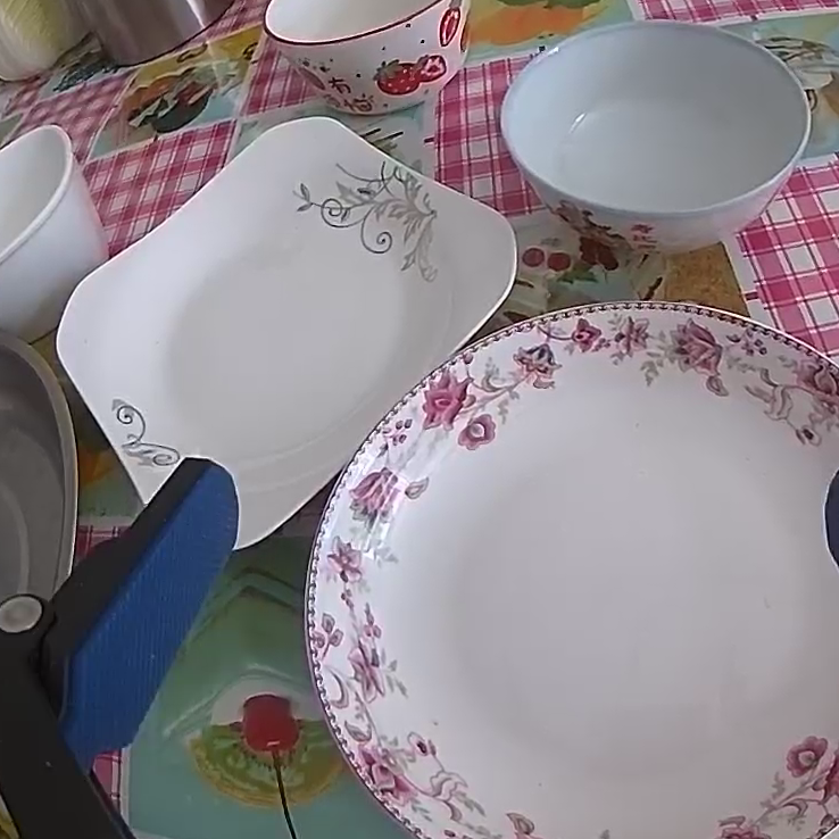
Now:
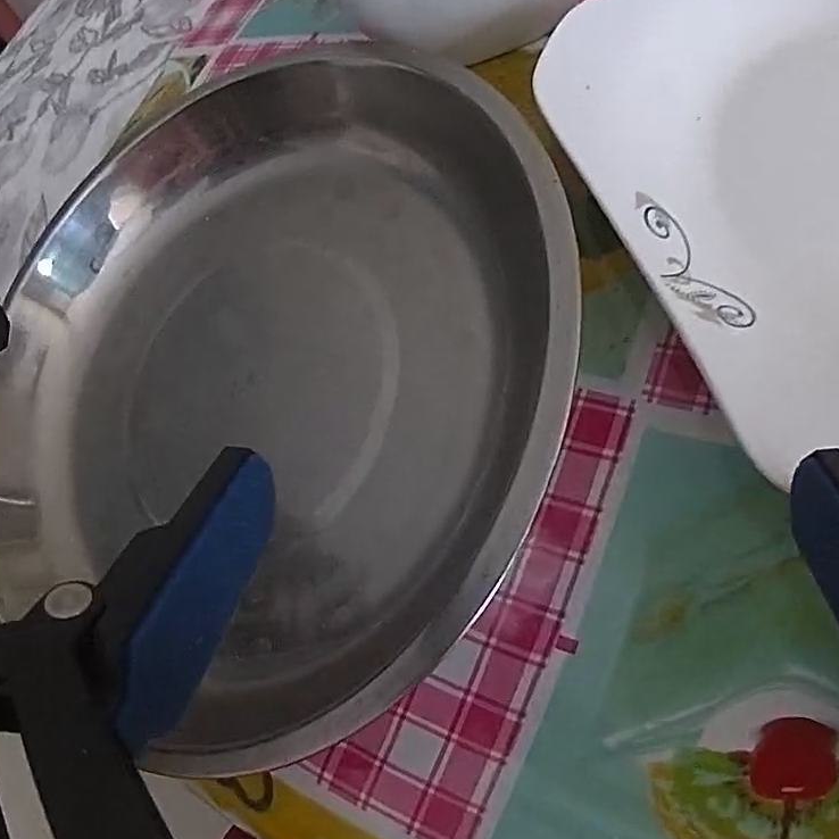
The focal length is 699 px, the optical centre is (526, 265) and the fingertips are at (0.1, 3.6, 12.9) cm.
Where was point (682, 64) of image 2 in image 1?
[145, 306]
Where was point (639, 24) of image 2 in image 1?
[115, 287]
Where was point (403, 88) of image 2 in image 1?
out of view
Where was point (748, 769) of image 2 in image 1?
[243, 733]
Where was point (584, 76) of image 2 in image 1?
[84, 334]
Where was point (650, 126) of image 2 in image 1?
[125, 355]
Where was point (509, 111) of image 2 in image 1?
[46, 369]
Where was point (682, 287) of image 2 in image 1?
[134, 450]
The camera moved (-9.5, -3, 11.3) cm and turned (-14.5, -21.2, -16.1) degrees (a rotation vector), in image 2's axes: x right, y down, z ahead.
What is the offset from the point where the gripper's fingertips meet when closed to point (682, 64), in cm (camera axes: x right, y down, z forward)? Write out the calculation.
Match in image 1: (145, 306)
Lens distortion: too large to triangulate
Depth by eye ~ 20.0 cm
Right of the camera ~ 4.7 cm
Down from the camera ~ -6.1 cm
From the fingertips = (right, down, depth) - fingertips = (4.7, -6.1, 20.0) - (0.1, 3.6, 12.9) = (4.6, -9.7, 7.1) cm
Between the fingers? no
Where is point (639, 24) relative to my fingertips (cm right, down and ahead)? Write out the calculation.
Match in image 1: (115, 287)
Lens distortion: too large to triangulate
Depth by eye ~ 19.9 cm
Right of the camera ~ 3.4 cm
Down from the camera ~ -7.2 cm
From the fingertips = (right, down, depth) - fingertips = (3.4, -7.2, 19.9) - (0.1, 3.6, 12.9) = (3.3, -10.8, 7.0) cm
Between the fingers? no
